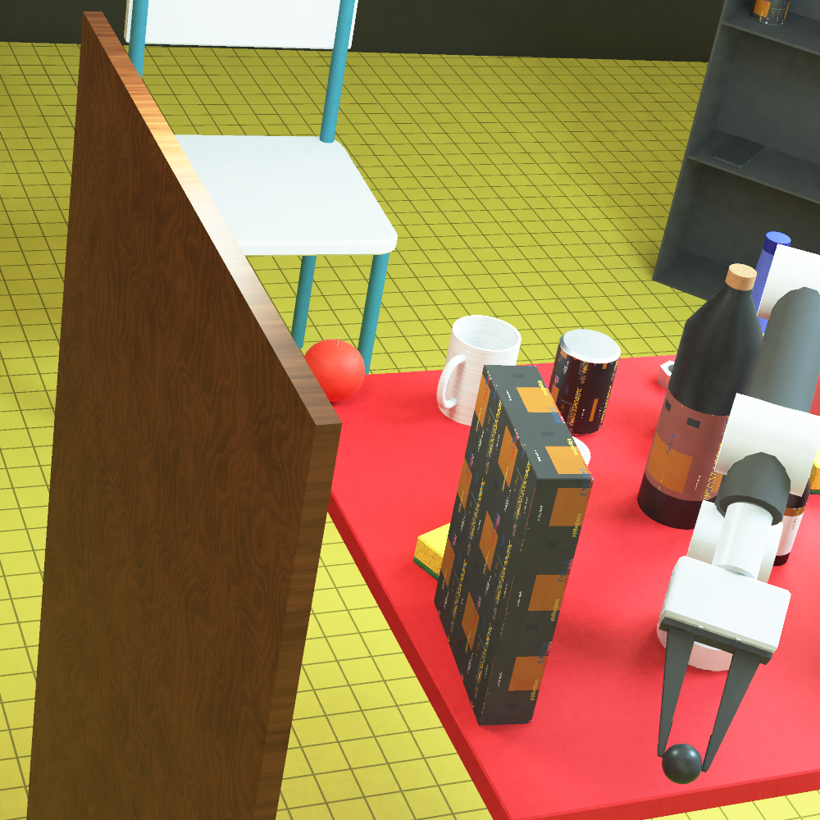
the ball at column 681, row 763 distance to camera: 5.2 ft
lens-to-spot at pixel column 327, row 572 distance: 10.6 ft
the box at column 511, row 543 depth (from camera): 5.6 ft
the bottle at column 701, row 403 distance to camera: 6.7 ft
